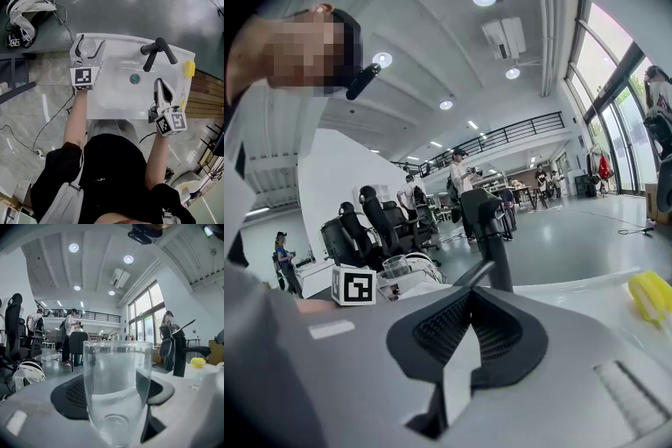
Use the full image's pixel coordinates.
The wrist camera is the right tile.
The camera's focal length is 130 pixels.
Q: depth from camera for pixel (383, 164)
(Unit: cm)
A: Around 395.4 centimeters.
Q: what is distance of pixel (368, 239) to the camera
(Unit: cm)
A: Maybe 163.8 centimeters.
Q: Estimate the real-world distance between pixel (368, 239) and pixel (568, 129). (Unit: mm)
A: About 6739 millimeters, straight-line.
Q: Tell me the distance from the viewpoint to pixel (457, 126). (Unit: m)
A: Pixel (457, 126) sits about 5.661 meters away.
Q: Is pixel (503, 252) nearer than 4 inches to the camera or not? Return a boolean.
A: false
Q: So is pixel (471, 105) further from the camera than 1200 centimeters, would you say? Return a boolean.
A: false
